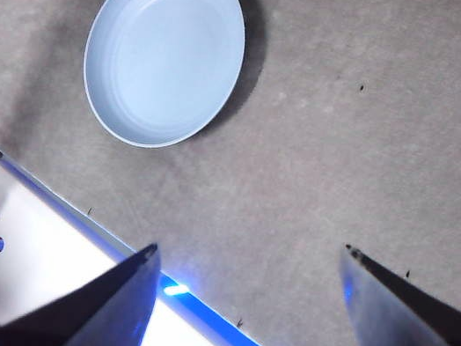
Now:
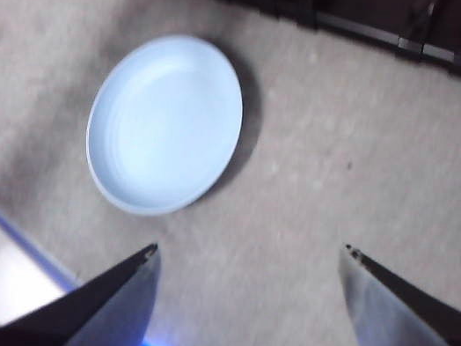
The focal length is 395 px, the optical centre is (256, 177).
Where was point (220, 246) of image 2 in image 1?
[229, 177]
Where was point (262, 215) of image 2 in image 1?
[271, 144]
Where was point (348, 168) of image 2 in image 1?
[361, 90]
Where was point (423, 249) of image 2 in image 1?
[439, 169]
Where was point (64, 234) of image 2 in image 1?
[72, 174]
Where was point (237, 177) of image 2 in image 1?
[243, 106]
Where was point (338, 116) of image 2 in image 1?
[349, 34]
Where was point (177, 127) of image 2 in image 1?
[178, 57]
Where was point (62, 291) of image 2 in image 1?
[75, 230]
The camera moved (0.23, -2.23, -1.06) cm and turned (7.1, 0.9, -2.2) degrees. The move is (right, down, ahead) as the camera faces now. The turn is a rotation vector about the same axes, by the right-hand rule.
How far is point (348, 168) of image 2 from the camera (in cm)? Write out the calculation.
Same point in image 1: (361, 90)
Lens distortion: small
Without the rotation = (361, 90) rotated by (-7.1, -0.9, 2.2) degrees = (355, 144)
Parallax in y = 144 - 168 = -24 px
Pixels from centre = 144 - 177 = -33 px
Depth = (focal length × move down - pixels from centre × move ahead) / parallax = (395 × (-2.23) - (-33) × (-1.06)) / (-24) = (-880.85 - 34.98) / (-24) = -915.83 / (-24) = 38.2 cm
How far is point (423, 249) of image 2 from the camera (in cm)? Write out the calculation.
Same point in image 1: (439, 169)
Lens distortion: small
Without the rotation = (439, 169) rotated by (-7.1, -0.9, 2.2) degrees = (432, 225)
Parallax in y = 225 - 249 = -24 px
Pixels from centre = 225 - 177 = 48 px
Depth = (focal length × move down - pixels from centre × move ahead) / parallax = (395 × (-2.23) - 48 × (-1.06)) / (-24) = (-880.85 - (-50.88)) / (-24) = -829.97 / (-24) = 34.6 cm
